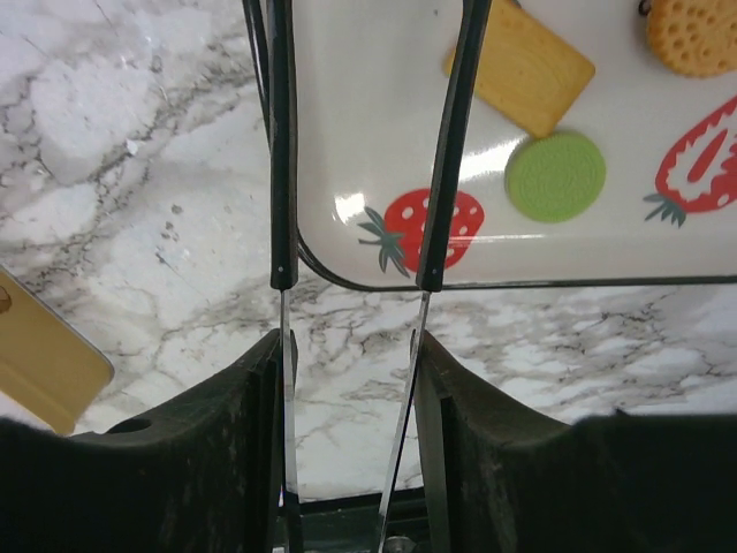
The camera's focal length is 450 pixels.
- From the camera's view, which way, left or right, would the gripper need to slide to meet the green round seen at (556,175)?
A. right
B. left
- A
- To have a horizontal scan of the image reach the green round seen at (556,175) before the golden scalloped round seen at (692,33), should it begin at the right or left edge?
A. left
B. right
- A
